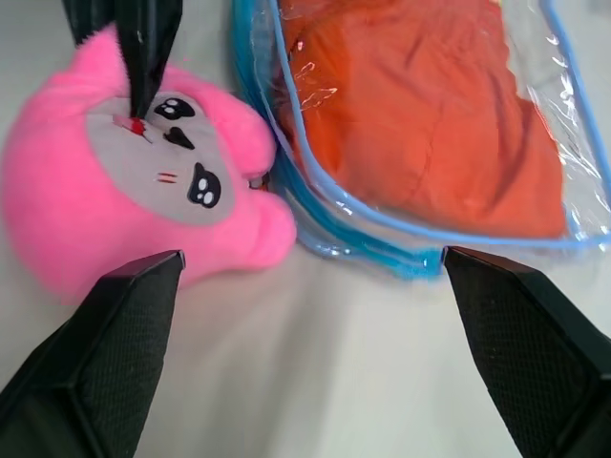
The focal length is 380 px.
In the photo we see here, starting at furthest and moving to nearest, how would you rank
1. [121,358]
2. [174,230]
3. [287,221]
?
[287,221] > [174,230] > [121,358]

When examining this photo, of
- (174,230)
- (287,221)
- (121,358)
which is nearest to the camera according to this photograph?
(121,358)

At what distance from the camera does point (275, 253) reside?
5.94 inches

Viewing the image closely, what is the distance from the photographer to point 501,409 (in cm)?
7.5

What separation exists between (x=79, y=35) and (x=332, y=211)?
110 mm

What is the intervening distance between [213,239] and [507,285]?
0.090m

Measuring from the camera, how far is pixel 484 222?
171 mm

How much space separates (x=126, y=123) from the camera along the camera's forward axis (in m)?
0.114

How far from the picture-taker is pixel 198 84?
0.494 ft

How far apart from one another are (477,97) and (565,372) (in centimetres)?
17.1

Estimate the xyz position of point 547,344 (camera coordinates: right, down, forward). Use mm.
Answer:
(42, 20, 63)

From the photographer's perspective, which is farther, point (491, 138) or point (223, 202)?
point (491, 138)

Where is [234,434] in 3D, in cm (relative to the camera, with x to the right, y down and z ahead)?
(-2.4, 7.7, 13.9)

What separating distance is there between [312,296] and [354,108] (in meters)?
0.086

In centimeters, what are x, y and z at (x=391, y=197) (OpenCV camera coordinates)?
(4.1, -1.3, 16.7)

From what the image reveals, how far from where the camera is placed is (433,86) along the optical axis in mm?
187

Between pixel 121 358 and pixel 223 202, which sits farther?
pixel 223 202

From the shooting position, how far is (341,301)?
0.171 m

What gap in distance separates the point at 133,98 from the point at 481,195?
150 millimetres

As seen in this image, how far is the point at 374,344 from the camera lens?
0.166 metres

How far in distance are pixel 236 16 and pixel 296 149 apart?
0.105m

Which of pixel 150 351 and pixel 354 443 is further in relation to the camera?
pixel 354 443

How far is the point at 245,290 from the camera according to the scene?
0.165 m
